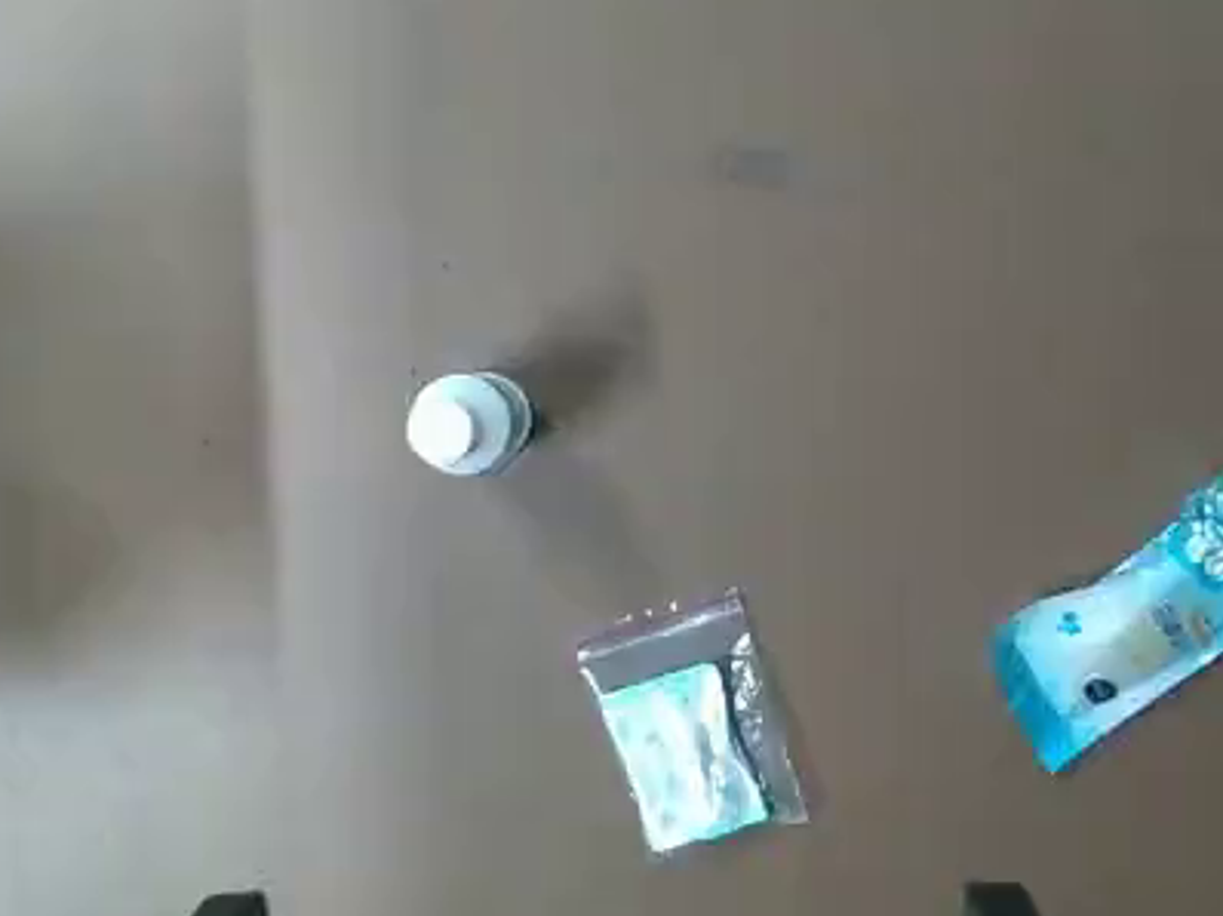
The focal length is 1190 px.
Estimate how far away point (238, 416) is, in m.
0.61
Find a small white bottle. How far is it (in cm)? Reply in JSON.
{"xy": [465, 416], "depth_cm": 51.8}
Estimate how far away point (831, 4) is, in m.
0.57
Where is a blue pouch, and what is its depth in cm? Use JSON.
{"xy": [1089, 659], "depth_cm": 59.8}
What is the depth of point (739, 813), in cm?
61.9
